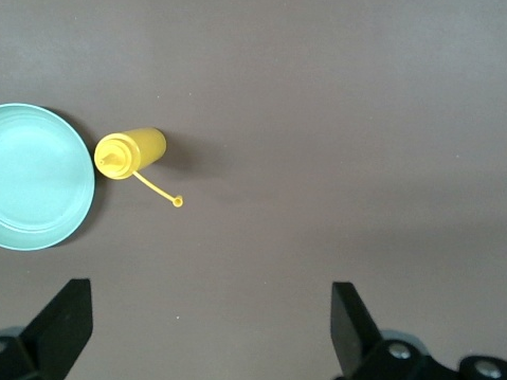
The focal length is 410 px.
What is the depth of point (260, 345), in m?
0.582
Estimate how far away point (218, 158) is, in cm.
55.7
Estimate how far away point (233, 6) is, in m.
0.537
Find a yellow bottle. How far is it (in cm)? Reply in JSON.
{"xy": [125, 152], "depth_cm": 41.0}
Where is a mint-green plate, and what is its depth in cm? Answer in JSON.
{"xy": [21, 181], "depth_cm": 56.1}
